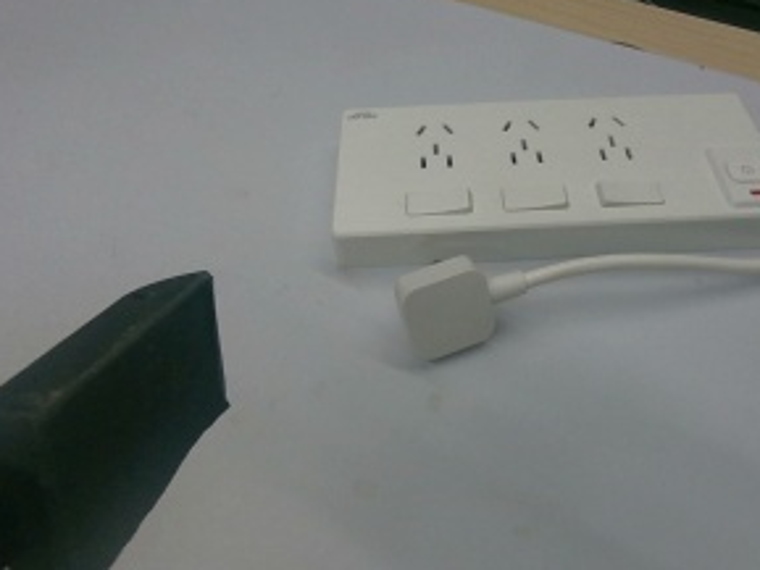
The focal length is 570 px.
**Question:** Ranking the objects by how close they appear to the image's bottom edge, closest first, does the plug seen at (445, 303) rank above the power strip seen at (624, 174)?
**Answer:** yes

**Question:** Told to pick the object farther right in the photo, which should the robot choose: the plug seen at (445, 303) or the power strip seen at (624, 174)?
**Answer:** the power strip

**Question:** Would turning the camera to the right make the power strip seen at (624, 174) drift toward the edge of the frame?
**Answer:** no

